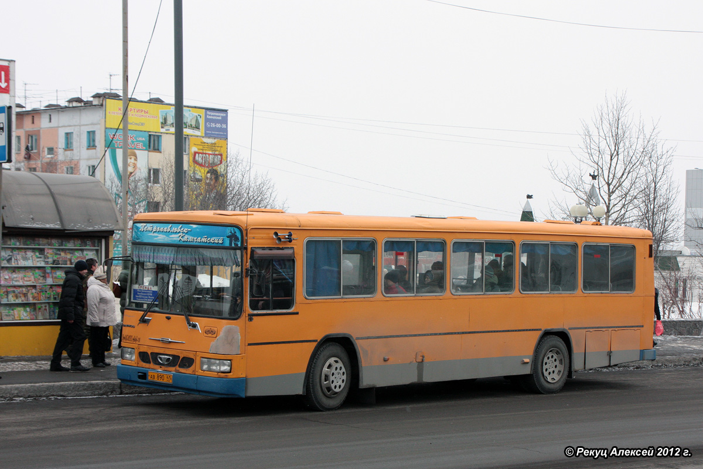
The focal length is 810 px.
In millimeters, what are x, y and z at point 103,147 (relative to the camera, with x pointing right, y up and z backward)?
(-24176, 8477, -78750)

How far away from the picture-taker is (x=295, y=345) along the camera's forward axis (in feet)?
33.9

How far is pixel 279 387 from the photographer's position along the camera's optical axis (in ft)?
33.3

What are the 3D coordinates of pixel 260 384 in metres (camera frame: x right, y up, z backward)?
(-1.12, -1.85, -9.99)

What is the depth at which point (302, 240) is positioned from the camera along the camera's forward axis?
34.6ft

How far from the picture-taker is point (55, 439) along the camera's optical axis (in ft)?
27.4

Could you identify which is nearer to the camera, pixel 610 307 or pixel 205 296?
pixel 205 296

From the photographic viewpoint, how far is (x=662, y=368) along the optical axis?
17750 mm

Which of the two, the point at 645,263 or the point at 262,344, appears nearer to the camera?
the point at 262,344

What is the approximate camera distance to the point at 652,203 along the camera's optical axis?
3453 cm

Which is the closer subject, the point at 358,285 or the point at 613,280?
the point at 358,285

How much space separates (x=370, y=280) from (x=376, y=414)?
183 centimetres

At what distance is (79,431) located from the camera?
29.0 ft

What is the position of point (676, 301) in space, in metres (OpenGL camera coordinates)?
(12.00, -2.48, -29.84)

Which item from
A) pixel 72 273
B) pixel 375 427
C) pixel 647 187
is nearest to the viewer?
pixel 375 427

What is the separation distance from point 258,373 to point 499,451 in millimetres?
3186

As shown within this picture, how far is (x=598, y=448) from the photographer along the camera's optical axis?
28.0ft

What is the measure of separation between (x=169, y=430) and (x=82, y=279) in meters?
5.00

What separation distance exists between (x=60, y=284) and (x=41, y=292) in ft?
1.23

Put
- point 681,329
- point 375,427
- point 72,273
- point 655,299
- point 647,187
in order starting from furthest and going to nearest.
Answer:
point 647,187, point 681,329, point 655,299, point 72,273, point 375,427

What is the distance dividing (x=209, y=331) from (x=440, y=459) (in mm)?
3485

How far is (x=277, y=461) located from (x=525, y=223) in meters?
7.18

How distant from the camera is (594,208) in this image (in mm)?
23688
